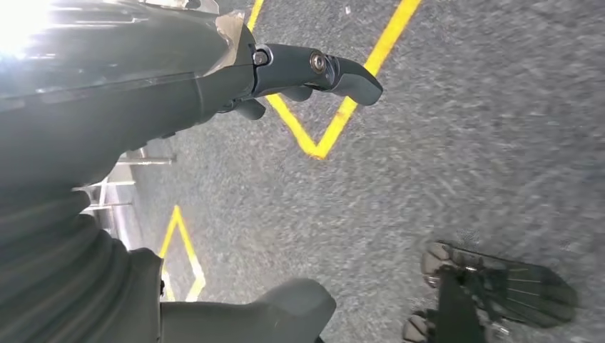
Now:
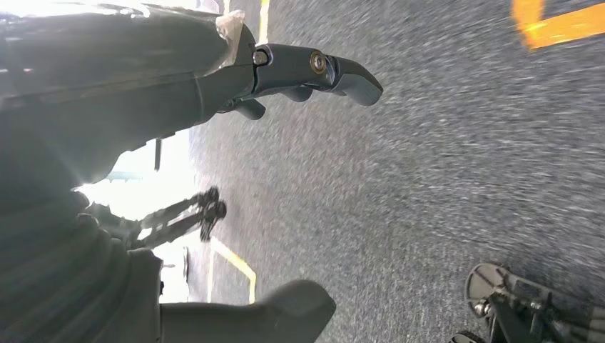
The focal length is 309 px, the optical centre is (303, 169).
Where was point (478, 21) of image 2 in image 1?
[414, 32]
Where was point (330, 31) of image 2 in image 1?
[285, 36]
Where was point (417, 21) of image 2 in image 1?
[363, 30]
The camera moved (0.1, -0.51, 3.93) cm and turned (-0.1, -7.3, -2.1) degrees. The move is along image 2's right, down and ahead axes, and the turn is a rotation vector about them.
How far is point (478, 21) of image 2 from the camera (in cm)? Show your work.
Match in image 1: (414, 32)
Lens distortion: small
Without the rotation = (414, 32) rotated by (0.1, 7.3, 2.1) degrees = (466, 29)
Parallax in x = 466 − 478 = -12 px
Pixels from centre = 466 − 303 = 163 px
Depth = (focal length × move right − pixels from centre × move ahead) ÷ parallax = (309 × 0.1 − 163 × 3.93) ÷ (-12) = (30.9 − 640.59) ÷ (-12) = -609.69 ÷ (-12) = 50.8 cm
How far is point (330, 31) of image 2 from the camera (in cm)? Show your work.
Match in image 1: (285, 36)
Lens distortion: small
Without the rotation = (285, 36) rotated by (0.1, 7.3, 2.1) degrees = (329, 35)
Parallax in y = 35 − 31 = 4 px, too small to triangulate
Estimated depth ≈ 78.7 cm
